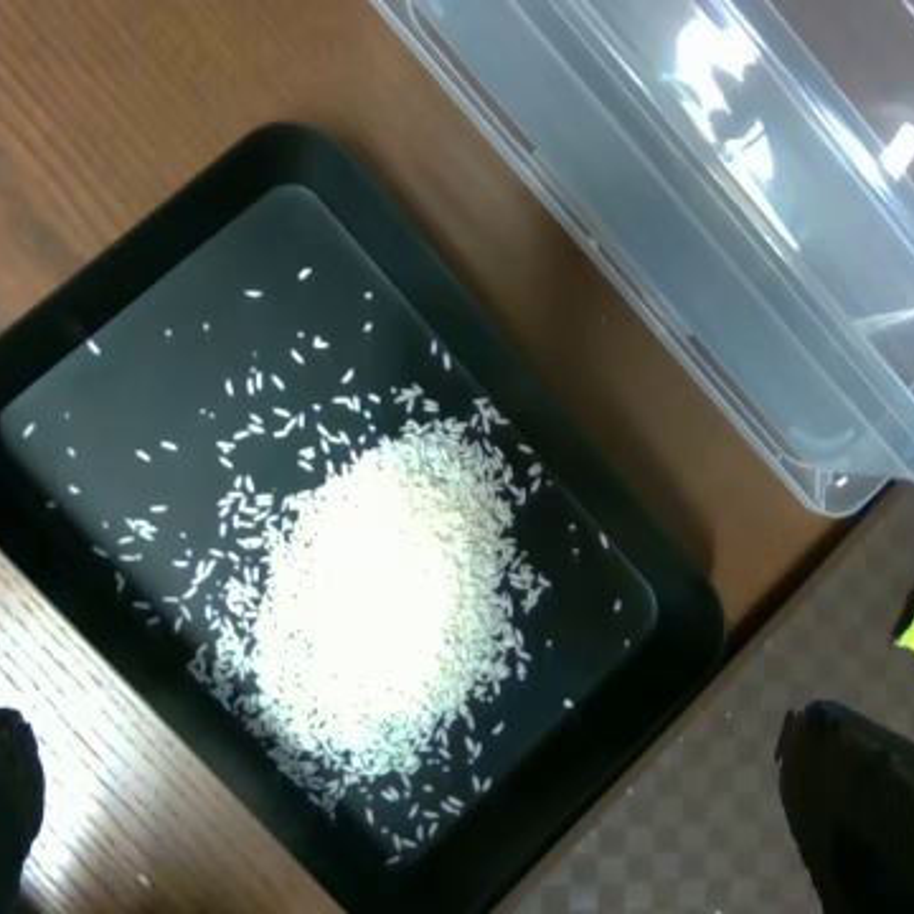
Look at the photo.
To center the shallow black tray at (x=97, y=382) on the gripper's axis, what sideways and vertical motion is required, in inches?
4.8 inches to the left and 1.7 inches down
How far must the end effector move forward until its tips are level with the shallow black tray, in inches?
9.2 inches
